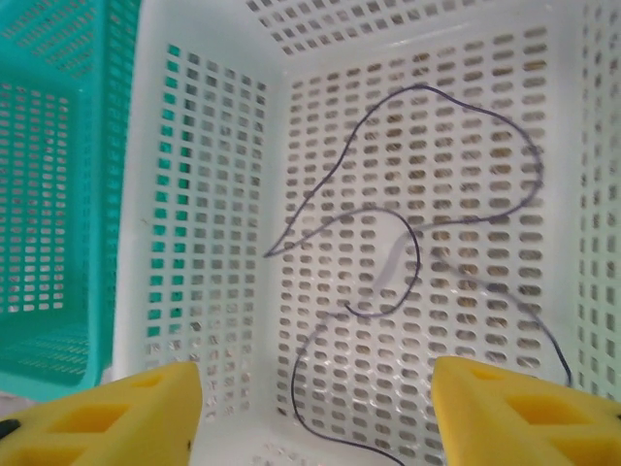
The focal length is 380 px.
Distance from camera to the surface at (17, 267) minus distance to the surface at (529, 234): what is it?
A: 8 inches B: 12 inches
A
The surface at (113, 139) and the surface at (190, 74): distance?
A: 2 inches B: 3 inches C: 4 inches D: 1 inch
B
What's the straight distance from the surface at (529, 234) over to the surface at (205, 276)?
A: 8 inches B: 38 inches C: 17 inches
A
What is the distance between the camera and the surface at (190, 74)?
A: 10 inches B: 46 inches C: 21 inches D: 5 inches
A
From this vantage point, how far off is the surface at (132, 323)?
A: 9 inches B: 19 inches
A
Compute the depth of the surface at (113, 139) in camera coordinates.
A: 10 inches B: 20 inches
A
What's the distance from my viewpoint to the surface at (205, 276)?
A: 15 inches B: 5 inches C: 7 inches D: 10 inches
D
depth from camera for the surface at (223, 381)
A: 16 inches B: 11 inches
B
